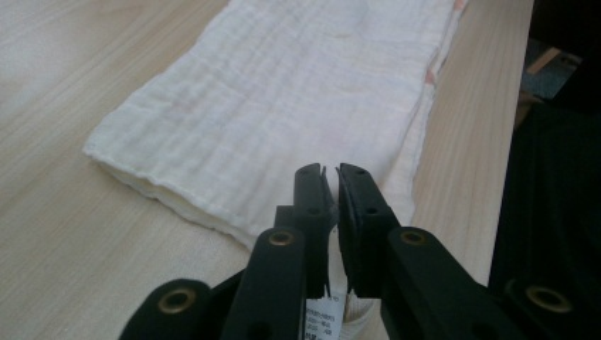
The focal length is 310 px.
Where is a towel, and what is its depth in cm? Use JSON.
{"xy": [296, 88], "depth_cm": 17.9}
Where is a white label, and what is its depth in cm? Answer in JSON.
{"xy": [323, 308], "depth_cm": 8.8}
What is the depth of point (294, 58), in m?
0.19
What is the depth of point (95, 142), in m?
0.14
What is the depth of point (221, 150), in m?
0.15
